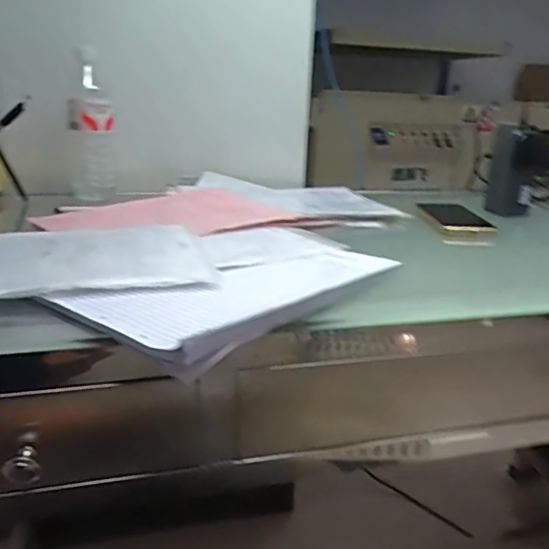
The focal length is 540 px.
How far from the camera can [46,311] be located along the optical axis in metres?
0.418

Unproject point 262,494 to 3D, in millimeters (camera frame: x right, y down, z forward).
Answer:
(-26, 487, 1200)

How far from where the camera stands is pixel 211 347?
1.172 feet

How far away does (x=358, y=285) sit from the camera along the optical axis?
0.487 metres

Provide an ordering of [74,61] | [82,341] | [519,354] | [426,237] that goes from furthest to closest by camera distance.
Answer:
[74,61] → [426,237] → [519,354] → [82,341]

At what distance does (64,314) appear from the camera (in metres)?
0.410

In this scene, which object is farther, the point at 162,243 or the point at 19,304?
the point at 162,243

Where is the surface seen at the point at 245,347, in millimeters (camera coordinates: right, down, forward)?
(-22, 57, 422)

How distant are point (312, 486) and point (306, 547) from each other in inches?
5.09

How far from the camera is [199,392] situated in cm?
43.3

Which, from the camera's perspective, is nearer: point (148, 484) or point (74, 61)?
point (148, 484)

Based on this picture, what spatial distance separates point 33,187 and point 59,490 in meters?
0.694

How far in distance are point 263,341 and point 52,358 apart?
0.508 feet

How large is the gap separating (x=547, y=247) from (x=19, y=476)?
78.2 centimetres

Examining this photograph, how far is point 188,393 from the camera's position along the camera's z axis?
429 mm

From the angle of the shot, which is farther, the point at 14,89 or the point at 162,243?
the point at 14,89

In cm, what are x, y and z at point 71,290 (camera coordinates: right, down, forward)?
(-16.4, 1.3, 43.6)

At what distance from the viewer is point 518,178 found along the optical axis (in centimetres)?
83.4

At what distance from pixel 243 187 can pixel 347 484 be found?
2.493 ft

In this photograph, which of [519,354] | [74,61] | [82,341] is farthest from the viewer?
[74,61]

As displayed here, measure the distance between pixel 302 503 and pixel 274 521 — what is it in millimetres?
76

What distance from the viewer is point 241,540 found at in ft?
3.958

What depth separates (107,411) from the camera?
1.377 ft
